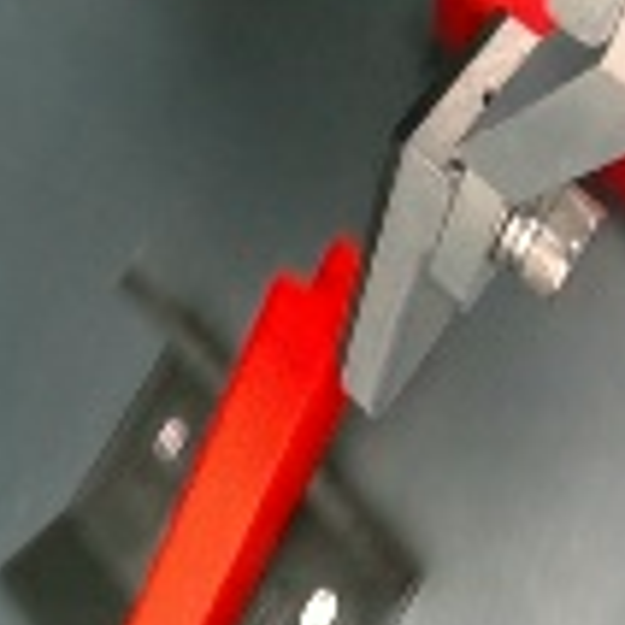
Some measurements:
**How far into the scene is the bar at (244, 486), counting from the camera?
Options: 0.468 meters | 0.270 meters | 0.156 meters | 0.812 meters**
0.270 meters

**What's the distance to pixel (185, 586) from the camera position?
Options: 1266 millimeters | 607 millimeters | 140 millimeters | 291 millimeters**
291 millimeters

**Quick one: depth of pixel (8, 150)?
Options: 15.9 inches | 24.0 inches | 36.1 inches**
15.9 inches

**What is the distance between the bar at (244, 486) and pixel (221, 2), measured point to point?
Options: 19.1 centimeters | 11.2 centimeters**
19.1 centimeters

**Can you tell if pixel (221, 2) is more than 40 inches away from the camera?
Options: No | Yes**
No

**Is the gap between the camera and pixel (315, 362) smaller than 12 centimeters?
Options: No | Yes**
No

